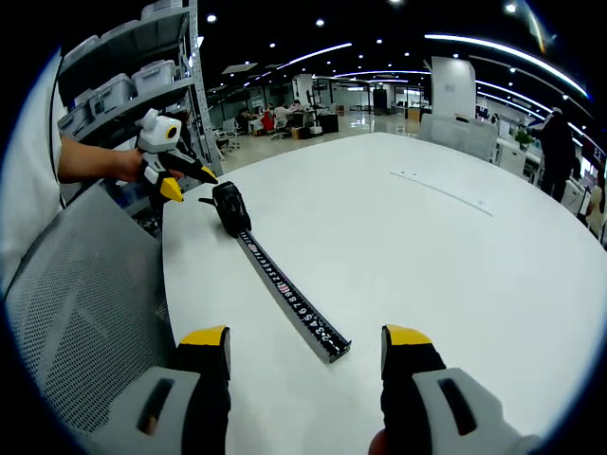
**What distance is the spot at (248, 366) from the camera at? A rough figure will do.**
Looks like 16 centimetres.

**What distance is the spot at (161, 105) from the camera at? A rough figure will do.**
Looks like 89 centimetres.

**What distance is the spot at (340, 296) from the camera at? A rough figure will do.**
Looks like 22 centimetres.

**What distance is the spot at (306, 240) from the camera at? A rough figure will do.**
Looks like 31 centimetres.

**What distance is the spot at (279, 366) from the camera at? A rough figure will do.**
Looks like 16 centimetres.

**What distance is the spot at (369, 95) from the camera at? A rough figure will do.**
Looks like 490 centimetres.

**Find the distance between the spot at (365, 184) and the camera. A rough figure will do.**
About 45 centimetres from the camera.

